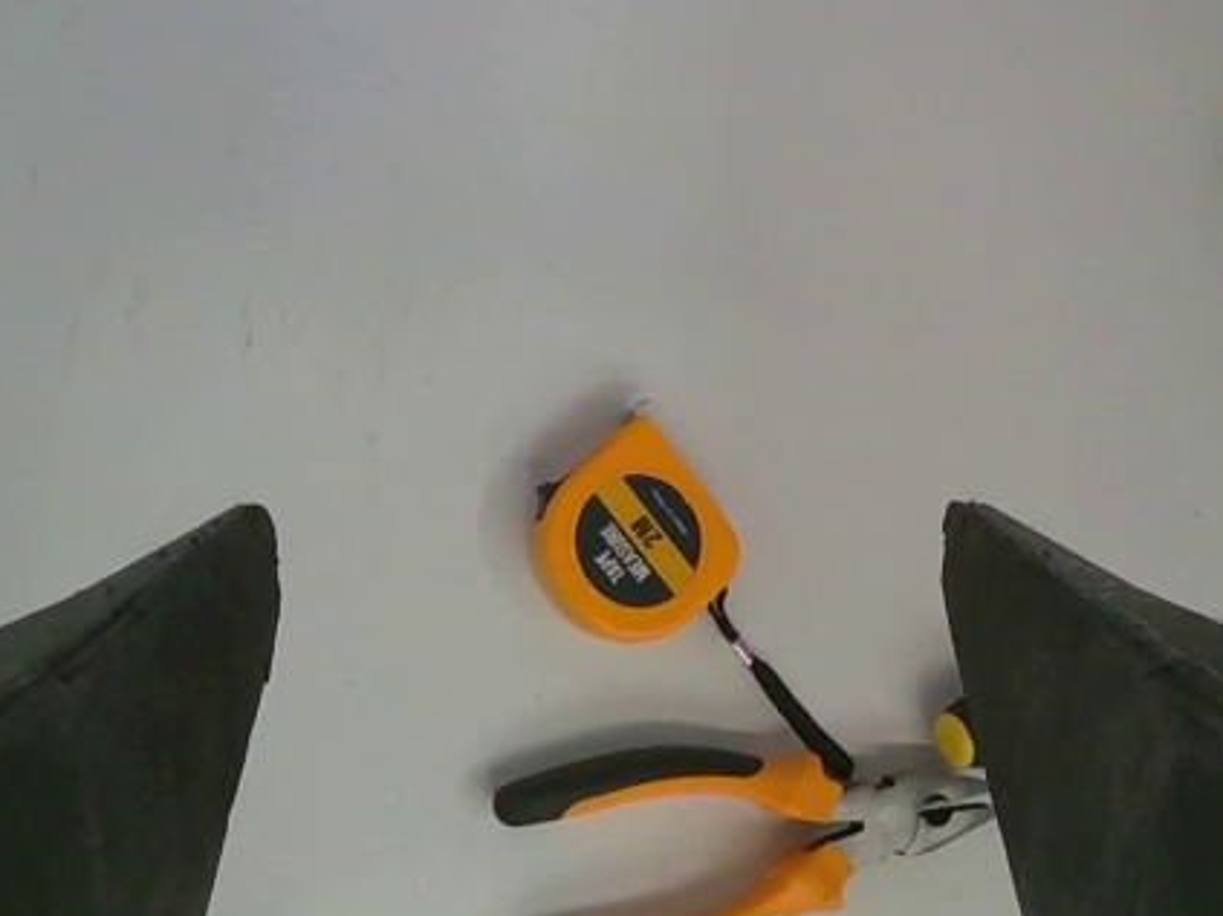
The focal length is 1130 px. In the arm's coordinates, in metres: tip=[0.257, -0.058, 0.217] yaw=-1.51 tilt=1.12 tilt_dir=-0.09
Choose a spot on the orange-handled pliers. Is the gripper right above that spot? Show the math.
Orange-handled pliers: at (909, 813)
Where the gripper would land: (417, 598)
Offset right in the image ≈ 0.158 m
Offset up in the image ≈ -0.069 m
Image right, in the arm's axes = (cos(yaw), sin(yaw)) = (cos(-1.51), sin(-1.51)) = (0.061, -0.998)
Image up, in the arm's axes = (-sin(yaw), cos(yaw)) = (0.998, 0.061)
Move = offset right × image right + offset up × image up = 0.158 × (0.061, -0.998) + (-0.069) × (0.998, 0.061) = (-0.059, -0.162) m
Target = tip + move = (0.257, -0.058) + (-0.059, -0.162) = (0.198, -0.220) m
Distance to move = √((-0.059)² + (-0.162)²) = 0.172 m
Lined up (within 0.02 m)? 0.172 ≥ 0.02, so no
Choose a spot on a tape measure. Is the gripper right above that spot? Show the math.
Tape measure: at (631, 538)
Where the gripper would land: (417, 598)
Offset right in the image ≈ 0.062 m
Offset up in the image ≈ 0.017 m
Image right, in the arm's axes = (cos(yaw), sin(yaw)) = (cos(-1.51), sin(-1.51)) = (0.061, -0.998)
Image up, in the arm's axes = (-sin(yaw), cos(yaw)) = (0.998, 0.061)
Move = offset right × image right + offset up × image up = 0.062 × (0.061, -0.998) + 0.017 × (0.998, 0.061) = (0.021, -0.061) m
Target = tip + move = (0.257, -0.058) + (0.021, -0.061) = (0.278, -0.119) m
Distance to move = √(0.021² + (-0.061)²) = 0.065 m
Lined up (within 0.02 m)? 0.065 ≥ 0.02, so no
